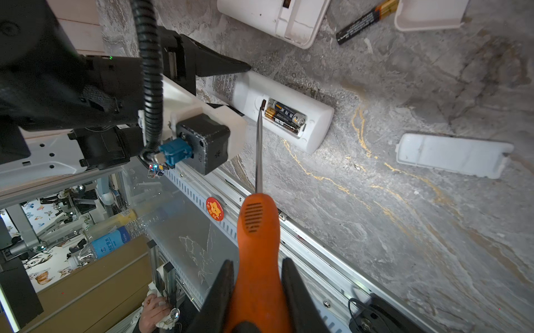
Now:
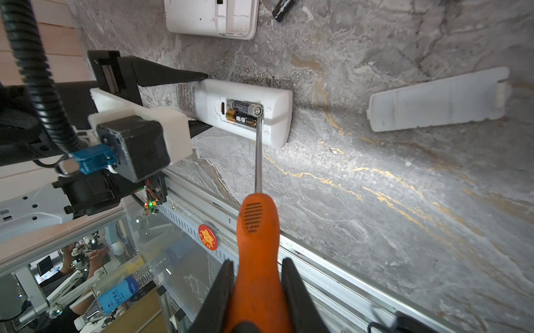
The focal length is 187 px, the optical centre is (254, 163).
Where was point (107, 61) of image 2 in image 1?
[174, 49]
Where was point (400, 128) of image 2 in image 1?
[419, 166]
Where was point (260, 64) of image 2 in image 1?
[308, 74]
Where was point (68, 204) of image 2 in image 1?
[82, 157]
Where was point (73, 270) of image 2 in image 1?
[58, 212]
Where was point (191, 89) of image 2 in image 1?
[232, 77]
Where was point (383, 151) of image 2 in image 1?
[399, 178]
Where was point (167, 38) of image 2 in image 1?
[211, 13]
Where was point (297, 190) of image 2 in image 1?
[314, 189]
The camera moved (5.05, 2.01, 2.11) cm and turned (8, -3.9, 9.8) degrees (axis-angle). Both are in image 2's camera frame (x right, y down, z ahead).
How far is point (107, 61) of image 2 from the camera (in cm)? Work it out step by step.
Same point in image 1: (174, 49)
Lens distortion: small, but non-square pixels can throw off triangulation
Depth by eye ~ 14.9 cm
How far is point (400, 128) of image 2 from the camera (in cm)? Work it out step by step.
Same point in image 1: (419, 166)
Lens distortion: small
Corrected for the turn = (419, 166) rotated by (-8, 3.9, -9.8) degrees = (444, 162)
Shift in x = 444 - 400 = 44 px
Pixels from centre = 444 - 254 = 190 px
Depth = (focal length * move right - pixels from centre * move ahead) / shift = (187 * 5.05 - 190 * 2.11) / 44 = (944.35 - 400.9) / 44 = 543.45 / 44 = 12.4 cm
